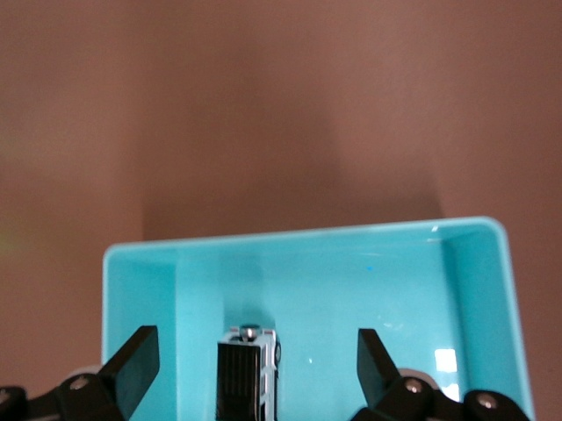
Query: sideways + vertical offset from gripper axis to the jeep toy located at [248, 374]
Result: 19 millimeters left, 102 millimeters down
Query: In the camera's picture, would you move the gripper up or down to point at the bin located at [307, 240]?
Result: Up
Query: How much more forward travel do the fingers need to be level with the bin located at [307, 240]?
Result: ~128 millimeters
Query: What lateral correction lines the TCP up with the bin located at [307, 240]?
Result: 33 millimeters right
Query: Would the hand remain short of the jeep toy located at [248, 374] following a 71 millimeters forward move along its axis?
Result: Yes
